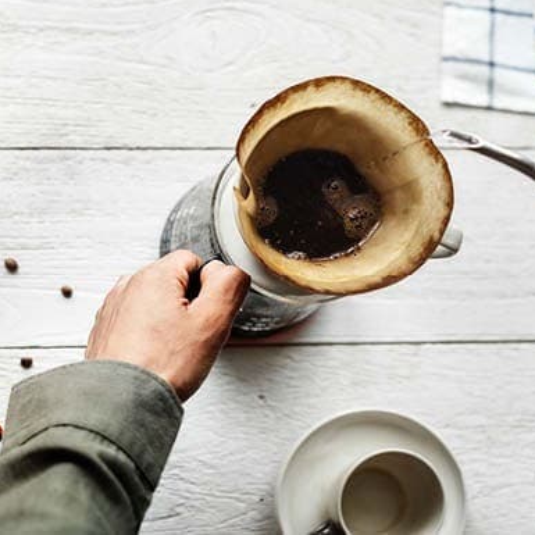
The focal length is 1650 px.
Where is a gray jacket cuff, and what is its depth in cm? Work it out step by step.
Position in the image: (100, 409)
Opposite edges: (11, 396), (179, 421)
Size in pixels = √((179 - 11)² + (421 - 396)²) = 170 px
Actual size ≈ 10.1 cm
Distance from the camera = focal length · actual size / size in pixels = 1650 · 10.1 / 170 = 98.0 cm
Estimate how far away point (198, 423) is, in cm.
121.9
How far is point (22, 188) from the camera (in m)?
1.234
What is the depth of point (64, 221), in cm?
123.5
